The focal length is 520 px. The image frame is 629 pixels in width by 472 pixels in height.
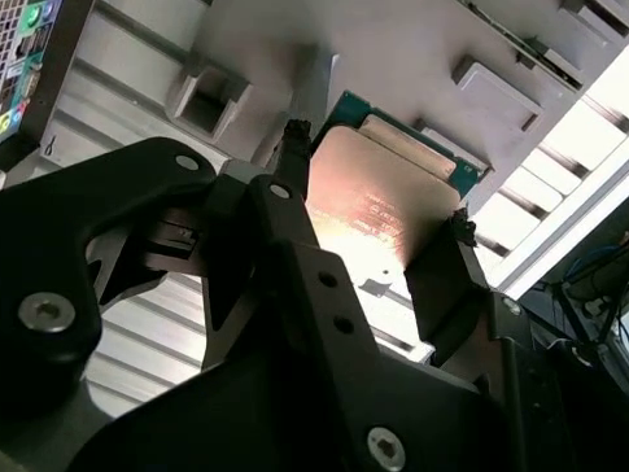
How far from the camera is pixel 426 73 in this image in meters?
0.31

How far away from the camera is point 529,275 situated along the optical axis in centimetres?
39.6

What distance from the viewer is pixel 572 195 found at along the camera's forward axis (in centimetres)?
35.8

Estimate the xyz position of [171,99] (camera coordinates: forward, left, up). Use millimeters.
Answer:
(330, 91, 87)

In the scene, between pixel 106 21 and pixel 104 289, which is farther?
pixel 106 21

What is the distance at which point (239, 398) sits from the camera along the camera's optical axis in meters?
0.07

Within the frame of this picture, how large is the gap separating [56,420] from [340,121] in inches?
3.80

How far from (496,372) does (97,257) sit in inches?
2.86

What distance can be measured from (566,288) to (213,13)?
1.24 metres

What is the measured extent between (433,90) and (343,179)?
20.0 centimetres

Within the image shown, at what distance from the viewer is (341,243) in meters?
0.15

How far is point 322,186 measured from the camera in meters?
0.14

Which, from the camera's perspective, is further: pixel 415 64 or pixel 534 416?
pixel 415 64

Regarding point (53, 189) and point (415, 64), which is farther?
point (415, 64)

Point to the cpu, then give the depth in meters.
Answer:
(375, 209), 0.146 meters

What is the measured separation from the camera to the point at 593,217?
36.5 cm

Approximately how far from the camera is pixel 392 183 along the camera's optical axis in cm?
14.4

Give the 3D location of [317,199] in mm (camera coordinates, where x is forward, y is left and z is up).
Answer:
(142, -1, 10)
